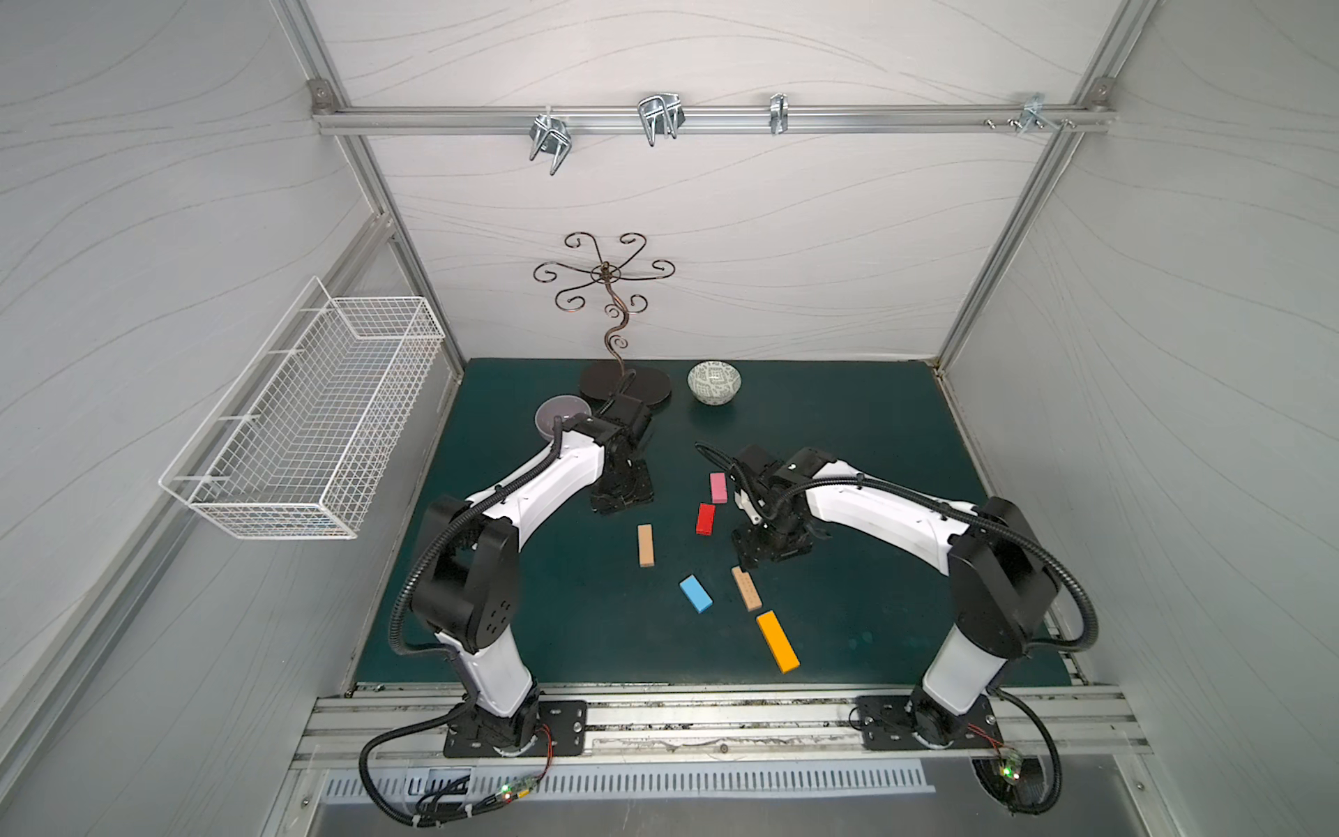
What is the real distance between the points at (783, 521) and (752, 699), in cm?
32.3
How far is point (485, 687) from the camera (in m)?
0.58
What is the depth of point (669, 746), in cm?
73.8
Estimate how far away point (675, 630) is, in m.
0.85
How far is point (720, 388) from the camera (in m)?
1.18
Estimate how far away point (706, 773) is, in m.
0.72
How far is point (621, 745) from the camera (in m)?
0.74
